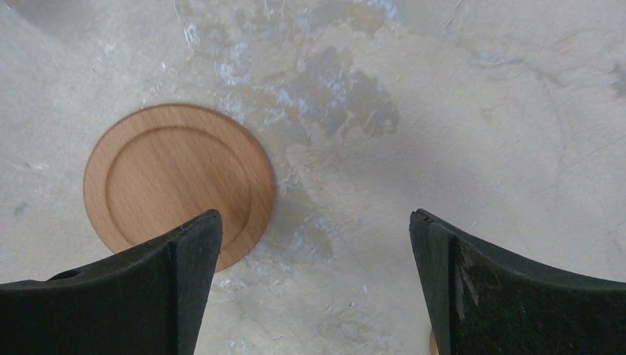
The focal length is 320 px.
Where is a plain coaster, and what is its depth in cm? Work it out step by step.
Location: (177, 181)
Opposite edges: (85, 165), (273, 200)
Size in the image = sqrt((273 - 85)**2 + (200 - 165)**2) = 191 px
Actual size ~ 9.2 cm
Distance = focal length * actual size / size in the image = 320 * 9.2 / 191 = 15.4 cm
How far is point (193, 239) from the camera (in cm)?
11.5
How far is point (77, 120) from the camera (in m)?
0.15
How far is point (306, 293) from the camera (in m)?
0.19
